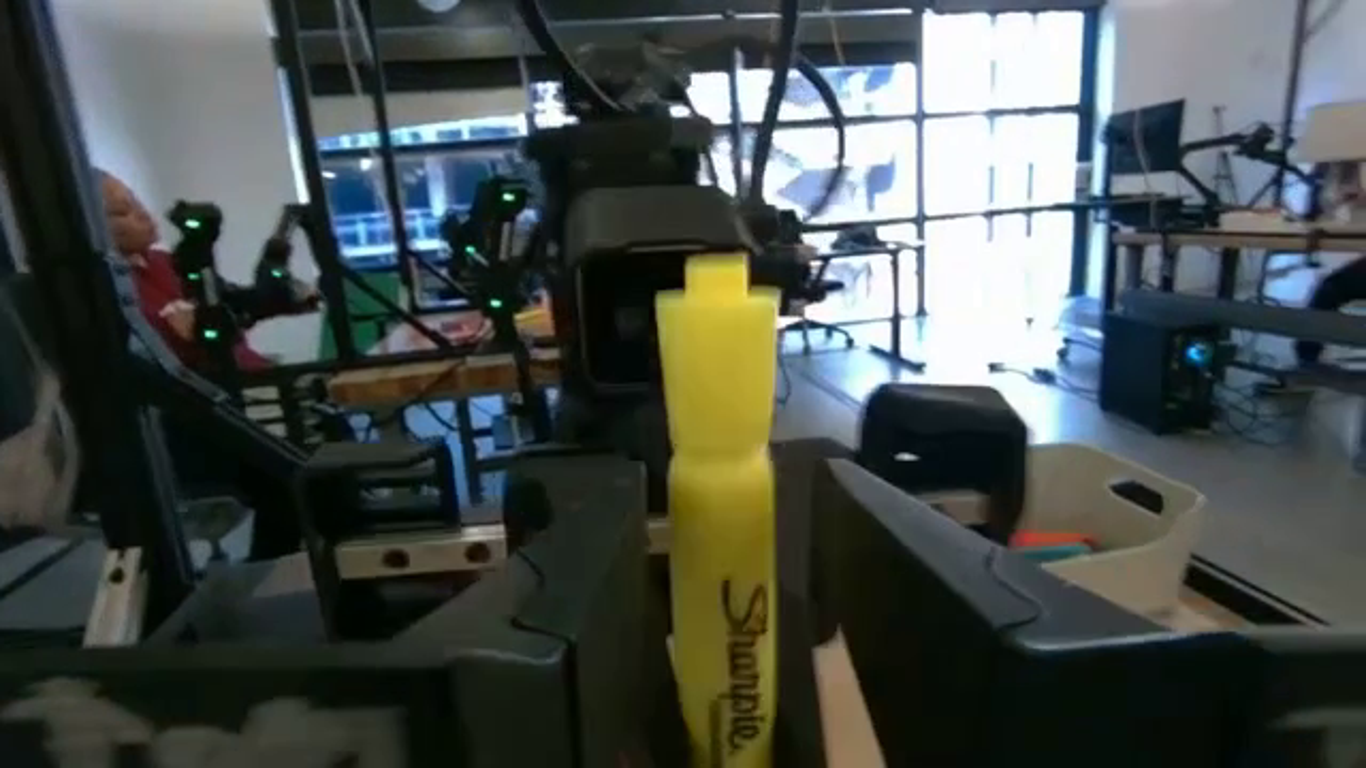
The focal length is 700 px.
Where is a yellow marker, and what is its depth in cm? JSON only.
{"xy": [718, 316], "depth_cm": 9.8}
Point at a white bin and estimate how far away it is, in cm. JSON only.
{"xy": [1132, 572], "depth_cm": 46.0}
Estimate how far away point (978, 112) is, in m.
4.58
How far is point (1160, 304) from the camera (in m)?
3.13
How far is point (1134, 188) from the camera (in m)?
3.60
